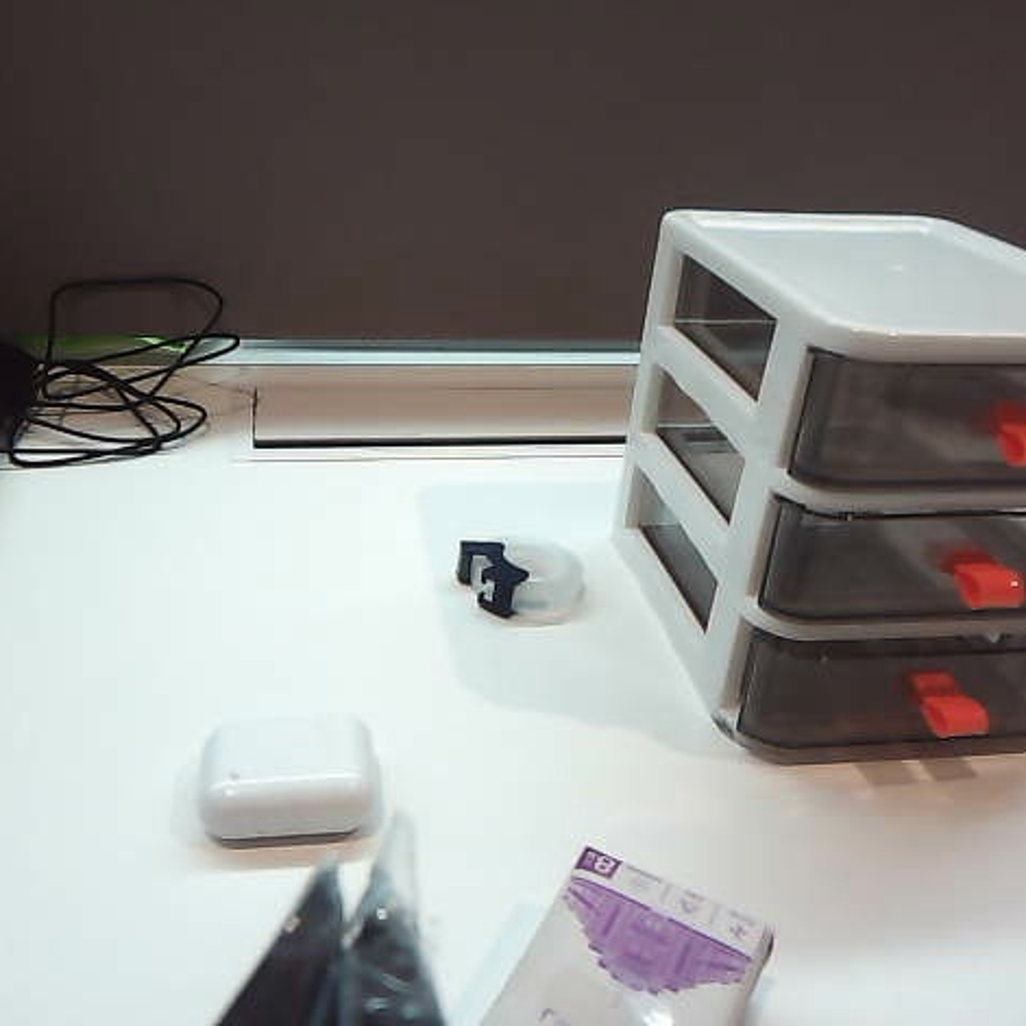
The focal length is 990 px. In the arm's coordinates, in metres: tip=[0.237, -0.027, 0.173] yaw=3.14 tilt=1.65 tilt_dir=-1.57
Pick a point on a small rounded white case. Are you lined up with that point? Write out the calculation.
Small rounded white case: pixel (290, 776)
Where the gripper would land if it went straight down: below the image
Gap right in the image ≈ -0.035 m
Gap up in the image ≈ 0.170 m
Image right, in the arm's axes = (cos(yaw), sin(yaw)) = (cos(3.14), sin(3.14)) = (-1.000, 0.002)
Image up, in the arm's axes = (-sin(yaw), cos(yaw)) = (-0.002, -1.000)
Move = gap right × image right + gap up × image up = -0.035 × (-1.000, 0.002) + 0.170 × (-0.002, -1.000) = (0.035, -0.170) m
New position = tip + move = (0.237, -0.027) + (0.035, -0.170) = (0.272, -0.197) m
Distance to move = √(0.035² + (-0.170)²) = 0.174 m
Lined up (within 0.02 m)? 0.174 ≥ 0.02, so no
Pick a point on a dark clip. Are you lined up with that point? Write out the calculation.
Dark clip: pixel (513, 576)
Where the gripper would land if it went straight down: below the image
Gap right in the image ≈ 0.040 m
Gap up in the image ≈ 0.302 m
Image right, in the arm's axes = (cos(yaw), sin(yaw)) = (cos(3.14), sin(3.14)) = (-1.000, 0.002)
Image up, in the arm's axes = (-sin(yaw), cos(yaw)) = (-0.002, -1.000)
Move = gap right × image right + gap up × image up = 0.040 × (-1.000, 0.002) + 0.302 × (-0.002, -1.000) = (-0.041, -0.302) m
New position = tip + move = (0.237, -0.027) + (-0.041, -0.302) = (0.196, -0.329) m
Distance to move = √((-0.041)² + (-0.302)²) = 0.305 m
Lined up (within 0.02 m)? 0.305 ≥ 0.02, so no
